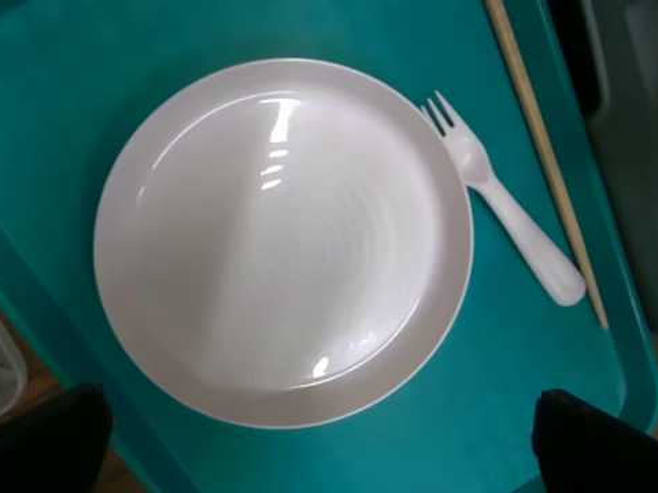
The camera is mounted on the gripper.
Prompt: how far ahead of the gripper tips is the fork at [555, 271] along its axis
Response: Approximately 6.3 inches.

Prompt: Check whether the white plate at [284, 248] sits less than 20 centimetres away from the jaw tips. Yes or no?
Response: yes

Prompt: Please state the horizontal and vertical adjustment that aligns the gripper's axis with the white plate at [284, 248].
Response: 0.8 inches left, 1.2 inches down.

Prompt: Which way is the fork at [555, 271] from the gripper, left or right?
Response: Right!

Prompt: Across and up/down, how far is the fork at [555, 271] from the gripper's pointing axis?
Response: 5.4 inches right, 2.2 inches down.

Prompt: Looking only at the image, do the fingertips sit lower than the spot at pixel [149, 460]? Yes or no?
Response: No.

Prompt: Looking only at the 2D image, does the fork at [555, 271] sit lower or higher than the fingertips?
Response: Higher.

